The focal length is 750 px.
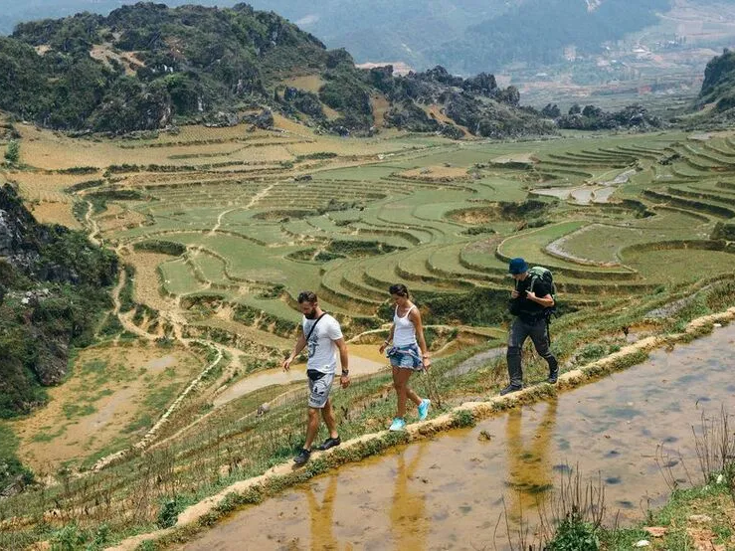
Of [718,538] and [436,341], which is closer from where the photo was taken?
[718,538]

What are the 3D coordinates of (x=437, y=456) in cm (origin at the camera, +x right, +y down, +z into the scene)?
(98, 253, 1048)

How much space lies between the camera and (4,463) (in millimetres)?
21116

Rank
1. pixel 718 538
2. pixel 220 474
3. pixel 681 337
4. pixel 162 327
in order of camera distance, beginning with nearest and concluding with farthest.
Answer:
pixel 718 538
pixel 220 474
pixel 681 337
pixel 162 327

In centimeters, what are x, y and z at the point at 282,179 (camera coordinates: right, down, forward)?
(-878, -997, 7776)

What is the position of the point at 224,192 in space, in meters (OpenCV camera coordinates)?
(-13.56, -7.86, 70.88)

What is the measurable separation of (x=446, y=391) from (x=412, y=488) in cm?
483

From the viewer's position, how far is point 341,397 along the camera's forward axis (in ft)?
57.3

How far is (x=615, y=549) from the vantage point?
7100 millimetres

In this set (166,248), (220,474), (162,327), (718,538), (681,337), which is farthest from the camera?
(166,248)

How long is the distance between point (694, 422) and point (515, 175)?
66957mm

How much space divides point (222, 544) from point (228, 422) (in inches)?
540

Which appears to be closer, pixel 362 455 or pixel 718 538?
pixel 718 538

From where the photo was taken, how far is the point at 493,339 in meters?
25.5

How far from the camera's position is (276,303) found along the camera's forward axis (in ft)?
117

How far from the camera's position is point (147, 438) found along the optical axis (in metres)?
22.9

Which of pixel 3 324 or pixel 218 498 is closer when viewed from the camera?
pixel 218 498

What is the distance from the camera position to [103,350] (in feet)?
109

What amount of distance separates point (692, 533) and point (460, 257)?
28.7 metres

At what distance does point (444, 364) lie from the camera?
20358mm

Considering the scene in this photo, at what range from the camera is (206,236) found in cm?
5316

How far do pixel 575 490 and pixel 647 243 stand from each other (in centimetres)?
2680

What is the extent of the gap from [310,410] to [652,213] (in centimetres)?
3619
